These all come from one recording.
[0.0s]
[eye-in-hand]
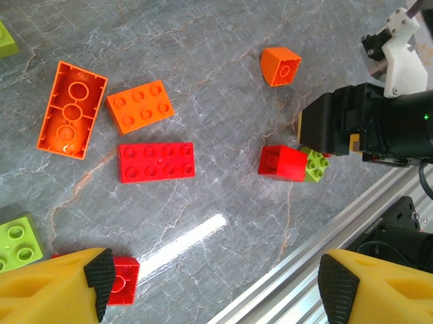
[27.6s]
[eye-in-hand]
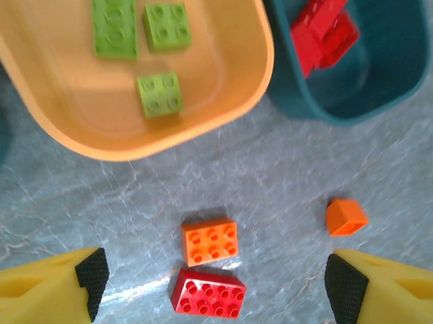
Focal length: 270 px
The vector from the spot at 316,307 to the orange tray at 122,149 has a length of 29.1 centimeters.
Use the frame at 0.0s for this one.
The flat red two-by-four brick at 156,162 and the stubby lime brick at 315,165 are 18.5 centimeters apart.
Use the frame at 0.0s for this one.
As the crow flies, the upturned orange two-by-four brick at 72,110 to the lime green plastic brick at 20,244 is 9.8 centimeters.
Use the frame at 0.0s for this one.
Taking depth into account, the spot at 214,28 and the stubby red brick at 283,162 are 15.7 centimeters apart.
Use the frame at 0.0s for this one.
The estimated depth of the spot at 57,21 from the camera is 20.8 centimeters.
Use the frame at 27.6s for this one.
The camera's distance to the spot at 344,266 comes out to 8.2 centimeters.
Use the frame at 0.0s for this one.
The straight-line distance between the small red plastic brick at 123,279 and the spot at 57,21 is 21.0 centimeters.
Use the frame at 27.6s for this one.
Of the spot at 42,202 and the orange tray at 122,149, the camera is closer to the orange tray at 122,149.
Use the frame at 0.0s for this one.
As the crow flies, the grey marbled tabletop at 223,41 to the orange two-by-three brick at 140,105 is 12.4 centimeters.
